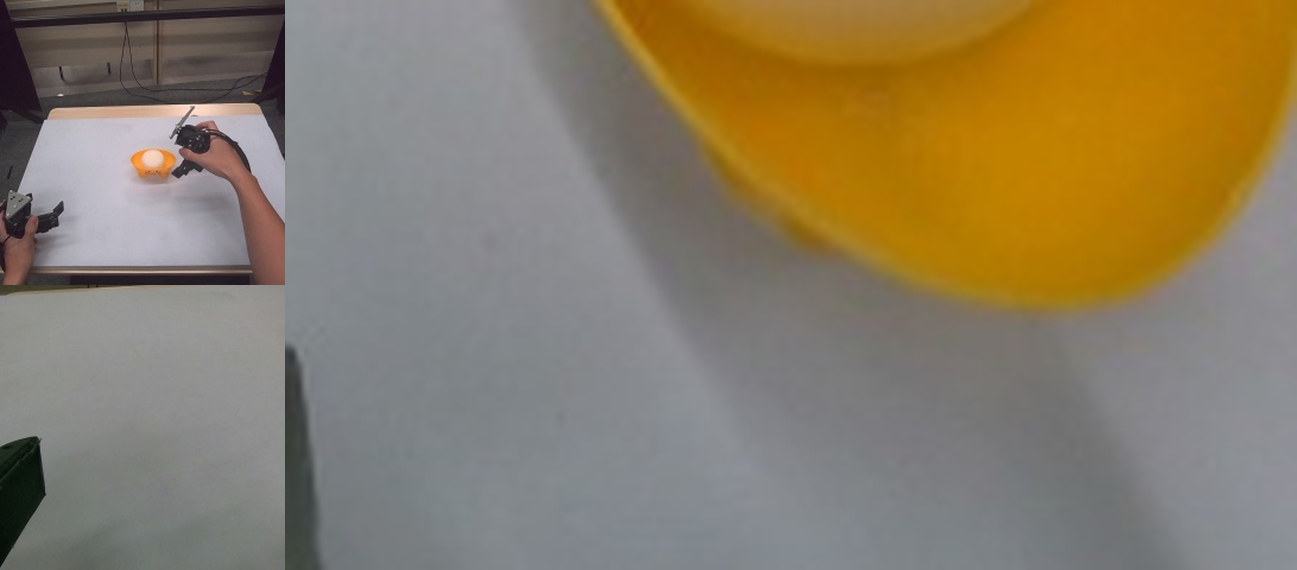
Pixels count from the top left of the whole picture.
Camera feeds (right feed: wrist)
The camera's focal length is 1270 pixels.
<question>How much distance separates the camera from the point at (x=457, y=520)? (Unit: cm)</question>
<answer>17.2 cm</answer>
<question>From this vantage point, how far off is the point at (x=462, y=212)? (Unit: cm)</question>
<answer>17.7 cm</answer>
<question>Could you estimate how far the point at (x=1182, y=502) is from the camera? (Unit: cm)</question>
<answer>16.6 cm</answer>
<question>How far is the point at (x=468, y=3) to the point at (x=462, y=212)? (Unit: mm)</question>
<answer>30 mm</answer>
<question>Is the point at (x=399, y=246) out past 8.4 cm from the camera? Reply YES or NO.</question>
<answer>YES</answer>
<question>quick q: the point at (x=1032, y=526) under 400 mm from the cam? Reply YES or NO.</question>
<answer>YES</answer>
